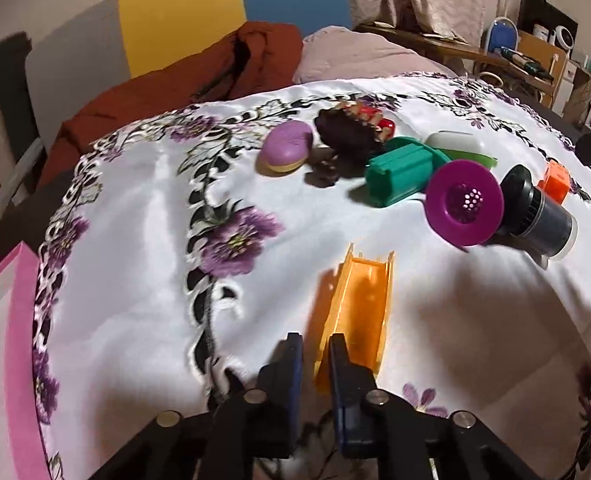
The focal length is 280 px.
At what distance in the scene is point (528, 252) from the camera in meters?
0.158

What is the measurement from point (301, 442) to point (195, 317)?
92 mm

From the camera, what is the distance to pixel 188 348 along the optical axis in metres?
0.142

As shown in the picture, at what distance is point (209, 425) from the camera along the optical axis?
0.066m

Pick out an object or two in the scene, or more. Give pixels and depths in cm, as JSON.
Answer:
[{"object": "purple disc", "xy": [465, 204], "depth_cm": 16.5}, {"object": "tablecloth", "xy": [141, 222], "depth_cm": 21.1}]

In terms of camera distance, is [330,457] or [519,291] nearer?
[330,457]

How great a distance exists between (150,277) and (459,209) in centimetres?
21.5

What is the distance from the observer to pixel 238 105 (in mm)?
350

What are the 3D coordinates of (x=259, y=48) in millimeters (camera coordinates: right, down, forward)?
(-88, -436, 528)

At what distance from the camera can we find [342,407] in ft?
0.236

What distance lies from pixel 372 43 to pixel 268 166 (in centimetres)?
59.1

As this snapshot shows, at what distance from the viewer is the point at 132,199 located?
0.232m

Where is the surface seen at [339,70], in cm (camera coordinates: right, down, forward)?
(8.9, -37.6, 53.7)

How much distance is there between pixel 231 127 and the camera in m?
0.302

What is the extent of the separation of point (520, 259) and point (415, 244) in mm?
85

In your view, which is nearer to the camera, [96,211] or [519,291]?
[519,291]

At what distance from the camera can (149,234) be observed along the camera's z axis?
202 mm

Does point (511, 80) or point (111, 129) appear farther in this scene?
point (511, 80)
